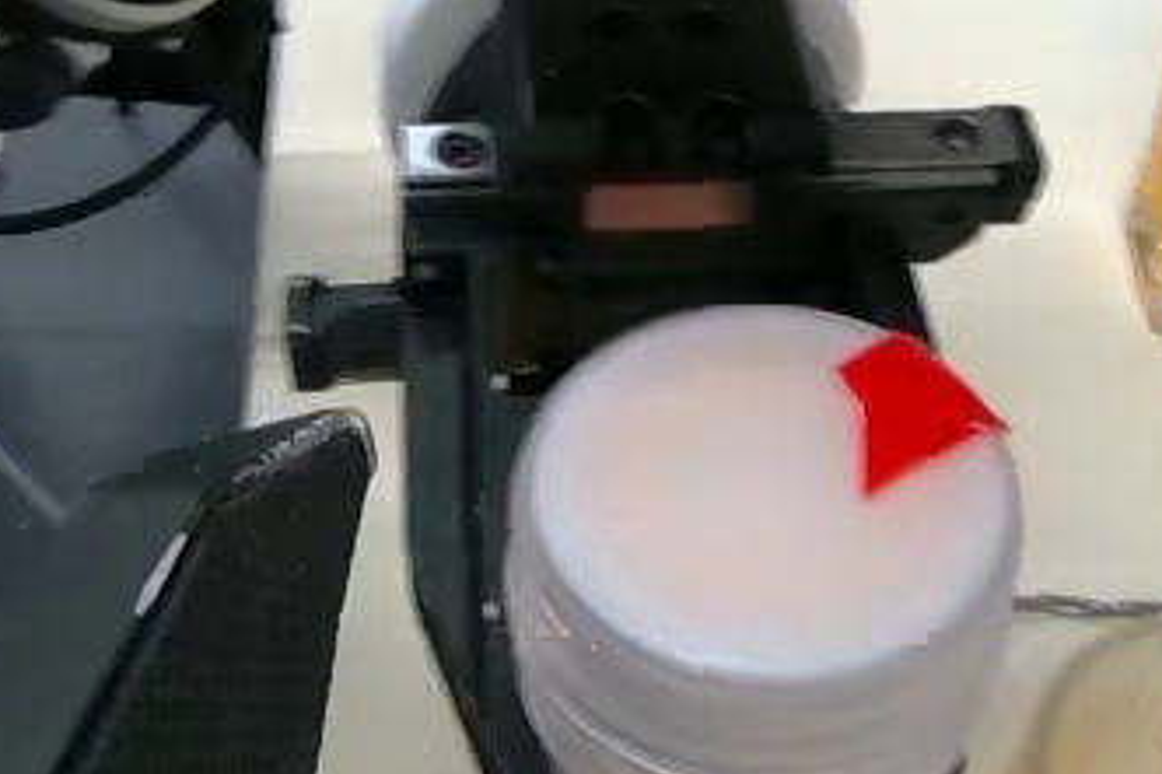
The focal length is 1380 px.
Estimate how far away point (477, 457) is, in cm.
13.9
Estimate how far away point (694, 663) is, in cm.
8.4
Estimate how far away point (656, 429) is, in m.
0.098
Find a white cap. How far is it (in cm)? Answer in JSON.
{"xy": [761, 642], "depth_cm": 8.5}
